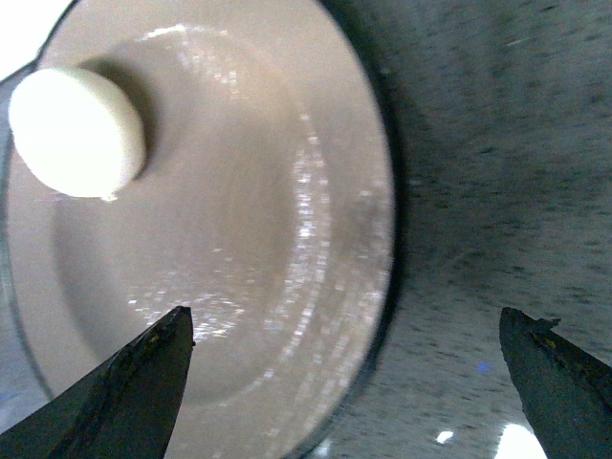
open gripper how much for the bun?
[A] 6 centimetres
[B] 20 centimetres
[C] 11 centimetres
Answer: A
